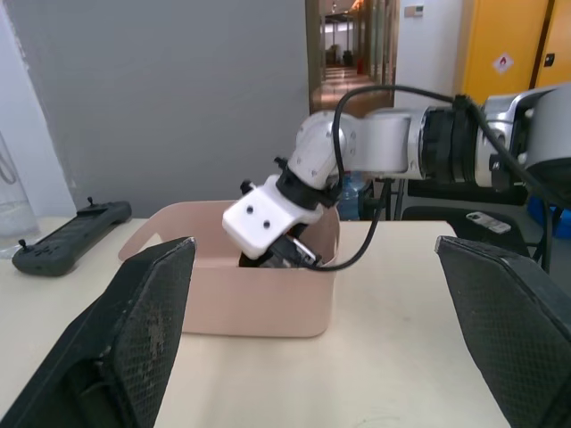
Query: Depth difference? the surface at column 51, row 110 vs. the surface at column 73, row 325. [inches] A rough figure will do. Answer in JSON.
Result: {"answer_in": 27}
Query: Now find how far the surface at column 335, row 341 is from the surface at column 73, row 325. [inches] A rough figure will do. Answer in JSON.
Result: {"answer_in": 13}
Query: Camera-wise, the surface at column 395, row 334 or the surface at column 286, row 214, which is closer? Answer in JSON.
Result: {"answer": "surface at column 286, row 214"}
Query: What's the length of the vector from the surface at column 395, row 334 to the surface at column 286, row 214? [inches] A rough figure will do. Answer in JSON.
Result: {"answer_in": 7}
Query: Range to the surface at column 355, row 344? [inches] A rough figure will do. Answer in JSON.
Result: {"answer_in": 14}
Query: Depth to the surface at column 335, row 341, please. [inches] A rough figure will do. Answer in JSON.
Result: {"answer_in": 14}
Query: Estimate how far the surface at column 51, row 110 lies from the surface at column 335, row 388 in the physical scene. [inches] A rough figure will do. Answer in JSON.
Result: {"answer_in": 31}
